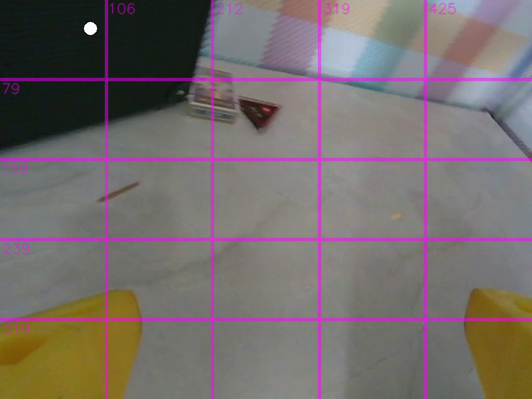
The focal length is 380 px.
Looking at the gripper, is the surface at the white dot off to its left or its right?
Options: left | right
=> left
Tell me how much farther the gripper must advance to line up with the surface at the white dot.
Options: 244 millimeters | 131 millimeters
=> 244 millimeters
